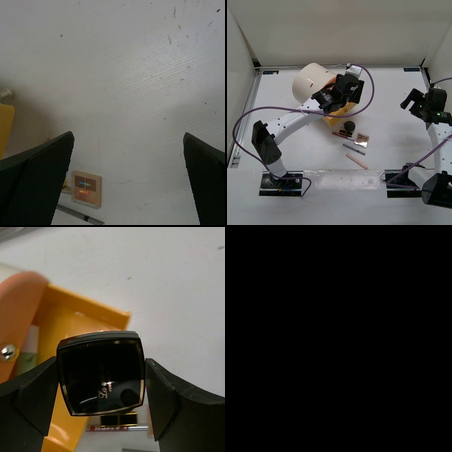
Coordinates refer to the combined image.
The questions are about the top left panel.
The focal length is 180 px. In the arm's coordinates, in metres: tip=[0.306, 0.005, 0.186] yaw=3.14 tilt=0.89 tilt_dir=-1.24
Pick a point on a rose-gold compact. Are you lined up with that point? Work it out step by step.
Rose-gold compact: pixel (85, 189)
Spot straight below the gripper: (170, 119)
Gap right in the image: about -0.172 m
Gap up in the image: about -0.151 m
Image right, in the arm's axes = (cos(yaw), sin(yaw)) = (cos(3.14), sin(3.14)) = (-1.000, 0.002)
Image up, in the arm's axes = (-sin(yaw), cos(yaw)) = (-0.002, -1.000)
Move = gap right * image right + gap up * image up = -0.172 * (-1.000, 0.002) + (-0.151) * (-0.002, -1.000) = (0.172, 0.151) m
Target = tip + move = (0.306, 0.005) + (0.172, 0.151) = (0.478, 0.156) m
Distance to move = sqrt(0.172^2 + 0.151^2) = 0.229 m
Lined up (within 0.02 m)? 0.229 >= 0.02, so no
